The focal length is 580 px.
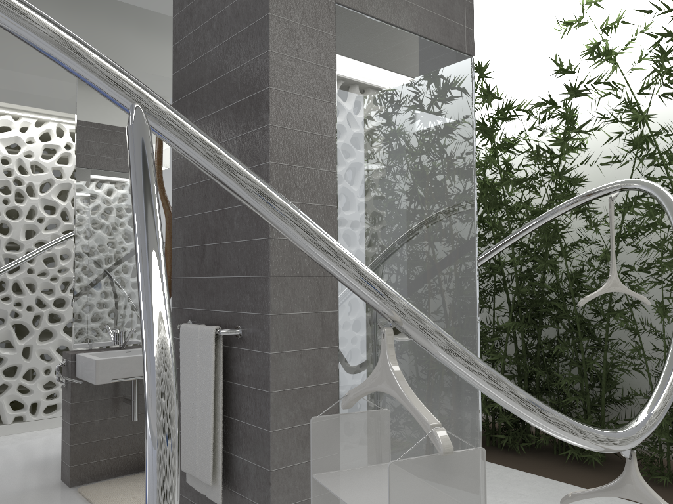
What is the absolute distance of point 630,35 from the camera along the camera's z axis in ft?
16.9

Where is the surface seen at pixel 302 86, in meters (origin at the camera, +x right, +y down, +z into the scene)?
(-0.12, -0.61, 2.15)

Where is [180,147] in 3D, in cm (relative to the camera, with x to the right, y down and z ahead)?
(-27, -18, 102)

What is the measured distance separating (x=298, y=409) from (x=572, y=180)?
11.3 ft

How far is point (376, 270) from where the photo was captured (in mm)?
2360

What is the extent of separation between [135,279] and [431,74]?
2617 mm

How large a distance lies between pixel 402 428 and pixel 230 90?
1.53 metres

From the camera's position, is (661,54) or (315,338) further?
(661,54)

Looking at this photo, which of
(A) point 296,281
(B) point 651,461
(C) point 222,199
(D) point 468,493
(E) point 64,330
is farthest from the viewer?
(E) point 64,330

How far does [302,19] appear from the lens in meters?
2.16

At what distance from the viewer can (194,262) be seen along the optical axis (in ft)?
8.08

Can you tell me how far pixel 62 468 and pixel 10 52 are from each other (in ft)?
12.5

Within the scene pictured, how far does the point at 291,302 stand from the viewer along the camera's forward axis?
208 centimetres

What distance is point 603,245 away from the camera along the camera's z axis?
4.94 meters

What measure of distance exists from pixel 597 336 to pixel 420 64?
326 centimetres

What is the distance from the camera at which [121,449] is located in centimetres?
393

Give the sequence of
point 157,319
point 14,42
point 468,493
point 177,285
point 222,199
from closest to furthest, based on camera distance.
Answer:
point 157,319 < point 468,493 < point 222,199 < point 177,285 < point 14,42

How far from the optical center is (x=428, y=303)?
256 centimetres

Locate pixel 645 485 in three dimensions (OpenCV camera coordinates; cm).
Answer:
(83, 63, 156)

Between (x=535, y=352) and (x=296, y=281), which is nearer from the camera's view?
(x=296, y=281)

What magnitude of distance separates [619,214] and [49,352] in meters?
5.61

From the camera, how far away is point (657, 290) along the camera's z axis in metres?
4.92

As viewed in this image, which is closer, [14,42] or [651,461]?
[651,461]
